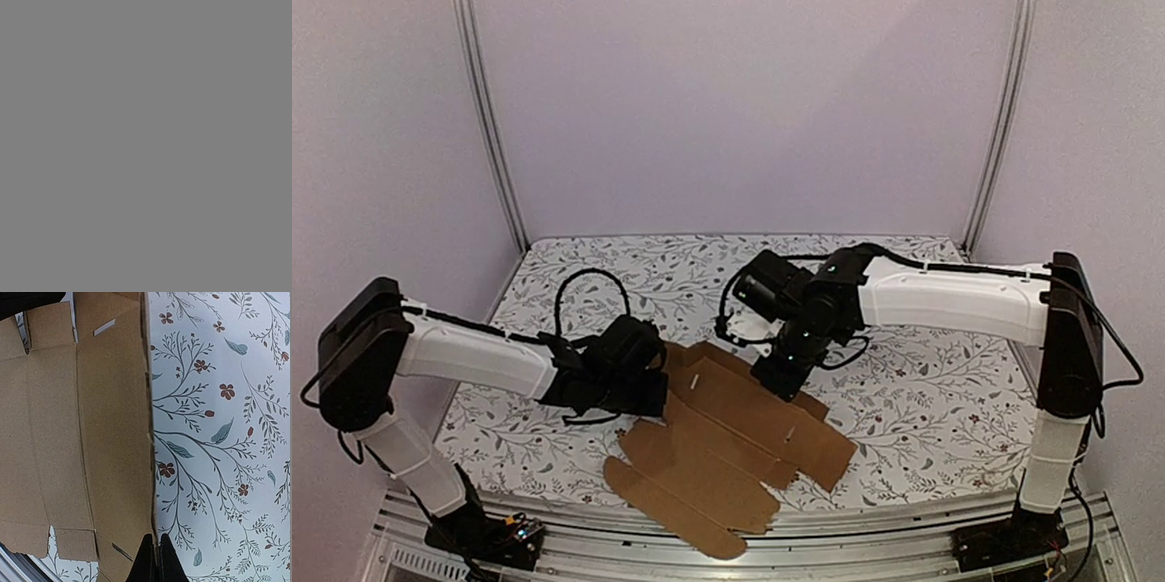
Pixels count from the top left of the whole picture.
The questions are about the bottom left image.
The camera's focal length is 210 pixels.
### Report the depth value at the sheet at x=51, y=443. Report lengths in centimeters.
17.0

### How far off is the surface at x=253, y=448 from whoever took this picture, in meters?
0.194

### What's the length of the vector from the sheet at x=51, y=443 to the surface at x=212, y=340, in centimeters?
18.1

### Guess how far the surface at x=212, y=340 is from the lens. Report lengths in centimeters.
18.1

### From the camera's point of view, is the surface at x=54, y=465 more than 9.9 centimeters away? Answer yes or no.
yes

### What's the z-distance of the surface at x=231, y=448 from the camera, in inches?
7.6

